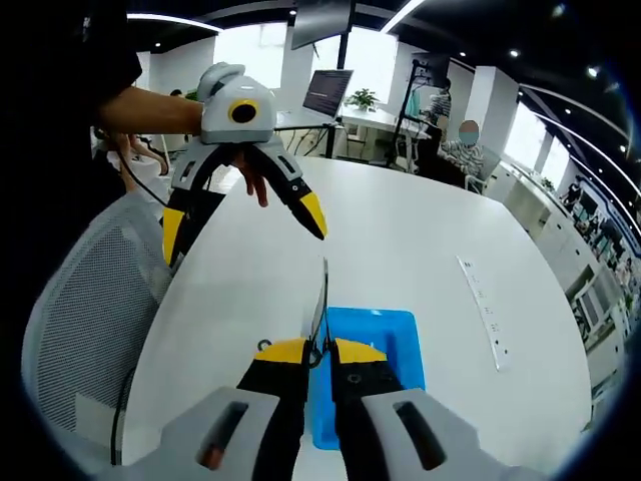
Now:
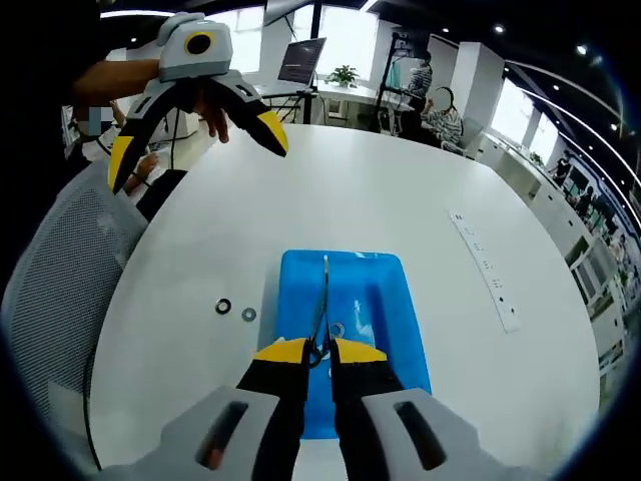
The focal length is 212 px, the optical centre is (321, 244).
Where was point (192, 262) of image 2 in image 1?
[226, 302]
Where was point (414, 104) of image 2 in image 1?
[431, 132]
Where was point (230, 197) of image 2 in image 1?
[259, 239]
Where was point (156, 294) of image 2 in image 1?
[192, 328]
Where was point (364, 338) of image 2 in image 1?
hidden
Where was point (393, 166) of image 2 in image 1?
[409, 210]
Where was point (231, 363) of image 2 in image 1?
hidden
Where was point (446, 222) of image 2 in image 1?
[454, 271]
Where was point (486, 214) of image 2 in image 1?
[493, 259]
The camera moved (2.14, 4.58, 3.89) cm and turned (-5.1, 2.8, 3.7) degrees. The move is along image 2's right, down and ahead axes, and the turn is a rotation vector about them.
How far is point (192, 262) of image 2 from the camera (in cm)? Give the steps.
Same point in image 1: (226, 302)
Lens distortion: too large to triangulate
Depth: about 24.2 cm
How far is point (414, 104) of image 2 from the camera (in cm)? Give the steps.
Same point in image 1: (431, 132)
Lens distortion: too large to triangulate
Depth: about 176.1 cm
